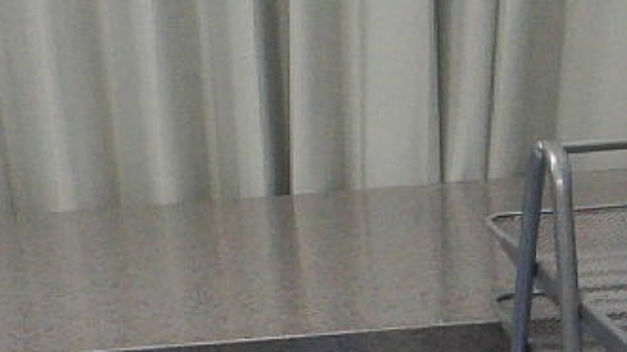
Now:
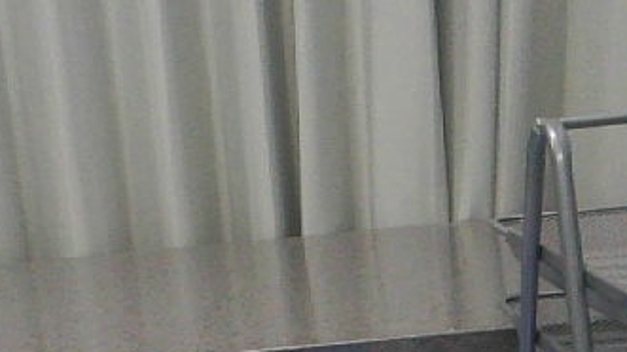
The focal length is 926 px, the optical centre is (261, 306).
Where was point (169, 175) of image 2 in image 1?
[158, 131]
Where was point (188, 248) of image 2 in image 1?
[176, 206]
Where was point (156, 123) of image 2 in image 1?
[144, 78]
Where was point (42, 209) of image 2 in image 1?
[27, 162]
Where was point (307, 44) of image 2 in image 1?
out of view
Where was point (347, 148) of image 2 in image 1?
[340, 107]
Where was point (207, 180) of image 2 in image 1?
[196, 137]
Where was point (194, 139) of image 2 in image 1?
[183, 94]
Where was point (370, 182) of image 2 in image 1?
[362, 143]
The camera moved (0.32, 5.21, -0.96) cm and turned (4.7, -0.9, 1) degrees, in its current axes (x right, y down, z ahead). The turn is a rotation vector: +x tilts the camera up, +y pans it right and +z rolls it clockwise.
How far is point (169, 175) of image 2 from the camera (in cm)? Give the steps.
Match in image 1: (158, 131)
Lens distortion: small
With the camera's turn undone = (158, 131) rotated by (-4.7, 0.9, -1) degrees = (172, 211)
Disparity in y = 211 - 175 = 36 px
Pixels from centre = 211 - 306 = -95 px
Depth = (focal length × move down - pixels from centre × move ahead) / disparity = (926 × 5.21 - (-95) × (-0.96)) / 36 = (4824.46 - 91.2) / 36 = 4733.26 / 36 = 131.5 cm
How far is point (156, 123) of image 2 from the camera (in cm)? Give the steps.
Match in image 1: (144, 78)
Lens distortion: small
With the camera's turn undone = (144, 78) rotated by (-4.7, 0.9, -1) degrees = (157, 159)
Disparity in y = 159 - 123 = 36 px
Pixels from centre = 159 - 306 = -147 px
Depth = (focal length × move down - pixels from centre × move ahead) / disparity = (926 × 5.21 - (-147) × (-0.96)) / 36 = (4824.46 - 141.12) / 36 = 4683.34 / 36 = 130.1 cm
